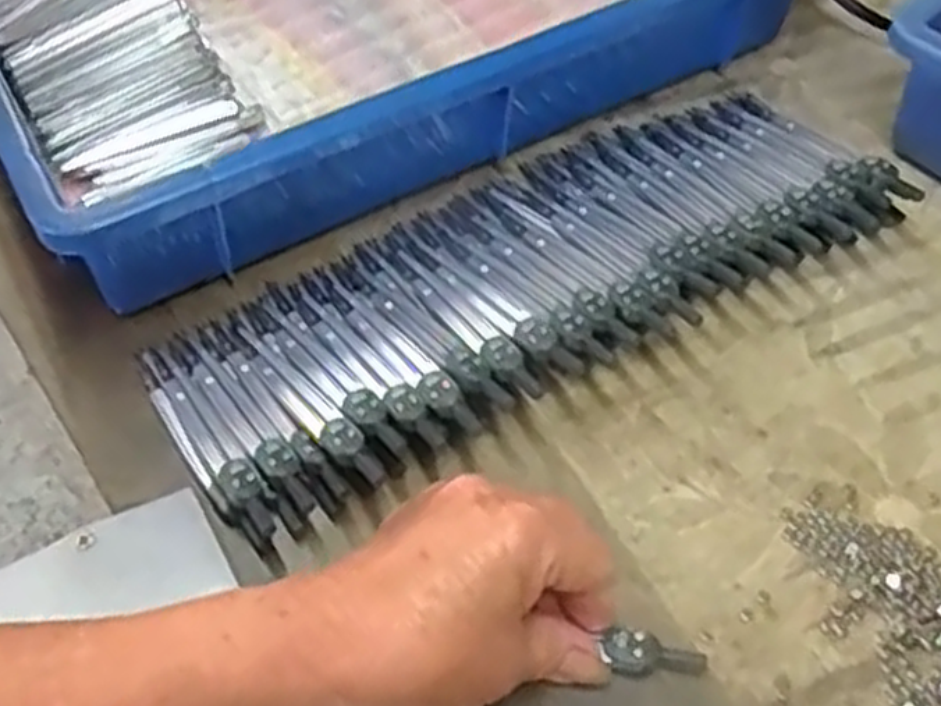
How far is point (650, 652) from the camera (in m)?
0.35
